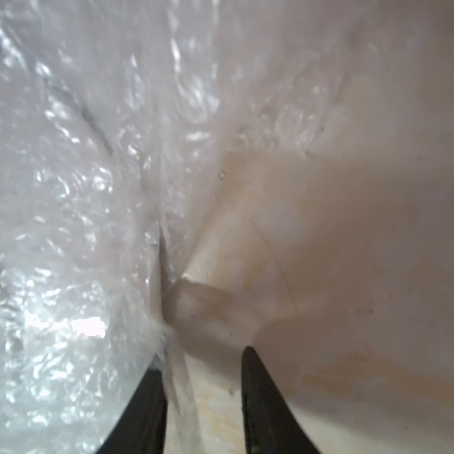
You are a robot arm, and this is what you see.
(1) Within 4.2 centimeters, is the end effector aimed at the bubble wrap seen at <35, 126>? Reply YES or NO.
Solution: NO
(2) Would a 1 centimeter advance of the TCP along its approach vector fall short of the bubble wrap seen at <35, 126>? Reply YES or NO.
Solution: YES
